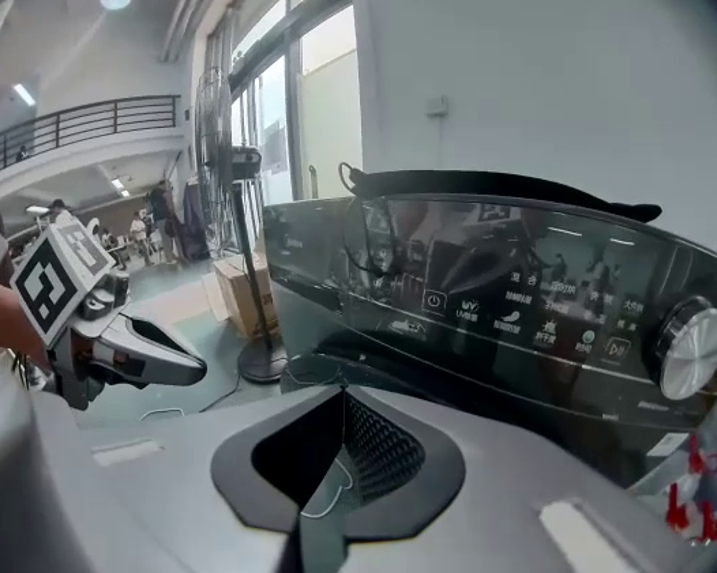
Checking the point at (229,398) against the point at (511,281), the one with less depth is the point at (511,281).
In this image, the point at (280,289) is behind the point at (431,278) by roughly 17.4 cm.
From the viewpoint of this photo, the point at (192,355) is 16.8 cm away.
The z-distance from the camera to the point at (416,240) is 14.1 cm.
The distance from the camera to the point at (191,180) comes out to 231.6 cm.
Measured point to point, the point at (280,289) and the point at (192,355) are 16.8 cm apart.
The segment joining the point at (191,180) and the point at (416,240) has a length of 365.1 cm.
